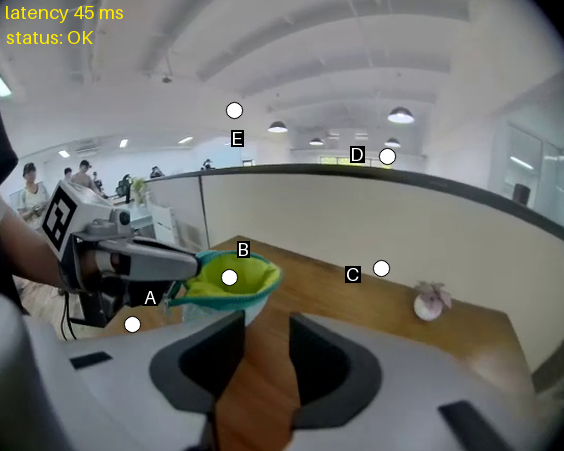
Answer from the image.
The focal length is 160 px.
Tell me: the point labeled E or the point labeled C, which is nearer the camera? the point labeled C
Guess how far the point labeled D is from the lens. roughly 4244 mm
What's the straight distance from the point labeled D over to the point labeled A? roughly 5872 mm
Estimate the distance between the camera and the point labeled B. roughly 165 mm
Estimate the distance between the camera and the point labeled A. roughly 205 mm
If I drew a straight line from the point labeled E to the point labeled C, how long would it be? roughly 5564 mm
